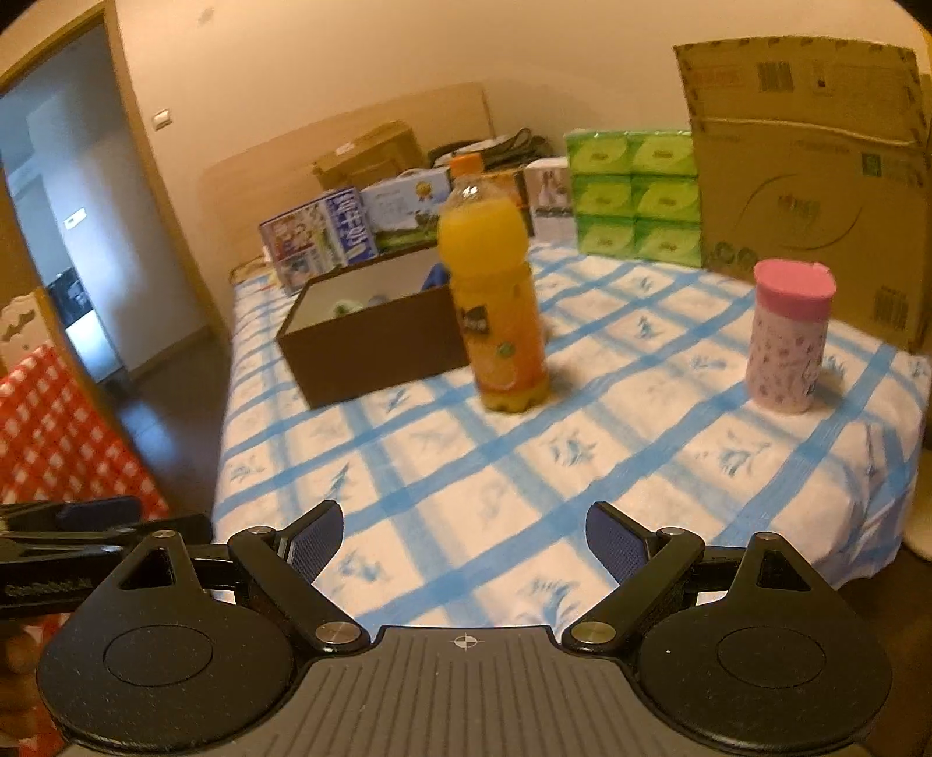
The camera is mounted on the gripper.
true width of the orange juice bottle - 81 mm.
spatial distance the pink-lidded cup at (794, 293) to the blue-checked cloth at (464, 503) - 362 mm.
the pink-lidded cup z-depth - 297 mm.
